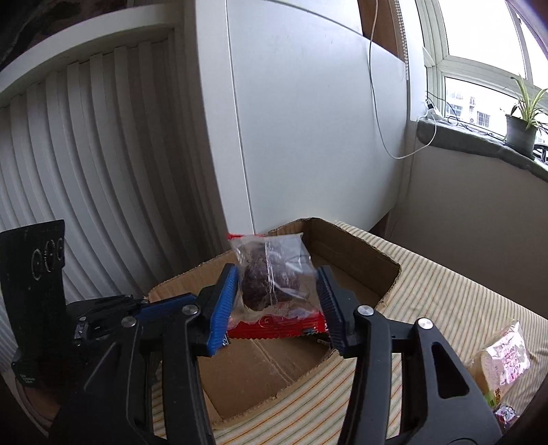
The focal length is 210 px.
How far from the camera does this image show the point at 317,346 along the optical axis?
0.193 metres

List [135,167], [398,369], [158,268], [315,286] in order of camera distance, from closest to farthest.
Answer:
[315,286] → [398,369] → [135,167] → [158,268]

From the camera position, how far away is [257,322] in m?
0.092

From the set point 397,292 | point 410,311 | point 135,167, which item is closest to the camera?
point 410,311

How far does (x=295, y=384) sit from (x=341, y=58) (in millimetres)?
435

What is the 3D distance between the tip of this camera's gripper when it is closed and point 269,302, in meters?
0.032

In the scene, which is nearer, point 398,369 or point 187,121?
point 398,369

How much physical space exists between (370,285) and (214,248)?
251 millimetres

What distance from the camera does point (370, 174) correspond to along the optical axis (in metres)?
0.468

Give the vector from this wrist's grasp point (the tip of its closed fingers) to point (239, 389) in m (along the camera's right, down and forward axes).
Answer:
(-0.036, 0.134, 0.025)

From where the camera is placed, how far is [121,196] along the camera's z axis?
0.264 meters

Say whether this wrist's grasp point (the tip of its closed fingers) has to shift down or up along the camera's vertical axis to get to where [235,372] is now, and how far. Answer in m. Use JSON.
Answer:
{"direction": "down", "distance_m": 0.125}

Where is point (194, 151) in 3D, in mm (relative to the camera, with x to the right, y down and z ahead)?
(-101, -81, 243)

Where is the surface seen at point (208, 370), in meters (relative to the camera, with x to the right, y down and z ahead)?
(-0.070, 0.163, 0.172)

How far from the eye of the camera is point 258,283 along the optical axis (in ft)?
0.329

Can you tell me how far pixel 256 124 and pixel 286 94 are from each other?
0.064 m

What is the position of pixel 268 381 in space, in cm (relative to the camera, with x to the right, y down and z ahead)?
(-0.6, 16.3, 16.1)

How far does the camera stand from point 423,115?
2.119 feet

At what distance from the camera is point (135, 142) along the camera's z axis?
9.79 inches

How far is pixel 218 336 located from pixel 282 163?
0.789 ft

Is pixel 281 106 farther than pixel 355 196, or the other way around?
pixel 355 196

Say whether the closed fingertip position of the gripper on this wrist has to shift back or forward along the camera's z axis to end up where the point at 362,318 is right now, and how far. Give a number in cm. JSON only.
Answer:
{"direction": "back", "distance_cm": 6.1}

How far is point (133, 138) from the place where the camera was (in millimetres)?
243

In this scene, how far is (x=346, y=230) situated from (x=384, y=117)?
0.307 m

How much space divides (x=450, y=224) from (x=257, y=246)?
0.733 metres

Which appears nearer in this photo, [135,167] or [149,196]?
[135,167]

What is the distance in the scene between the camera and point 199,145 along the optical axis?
0.213 m
